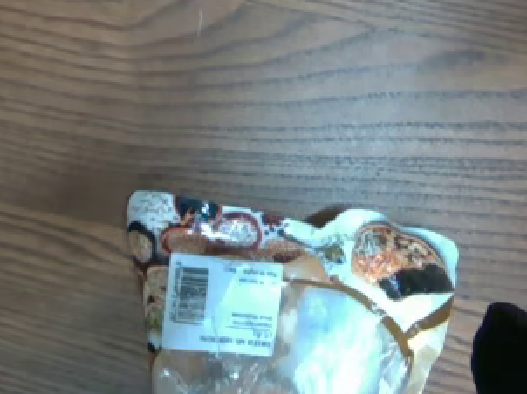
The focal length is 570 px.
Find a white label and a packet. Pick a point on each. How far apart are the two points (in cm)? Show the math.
White label: pixel (222, 292), depth ≈ 24.2 cm
Packet: pixel (295, 309), depth ≈ 24.6 cm
Difference across the image ≈ 3.3 cm
Depth difference = 24.6 − 24.2 = 0.4 cm
Total distance = √(difference across the image² + depth difference²) = √(3.3² + 0.4²) = 3.3 cm
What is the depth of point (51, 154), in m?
0.283
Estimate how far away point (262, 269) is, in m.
0.243
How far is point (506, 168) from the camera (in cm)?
27.2
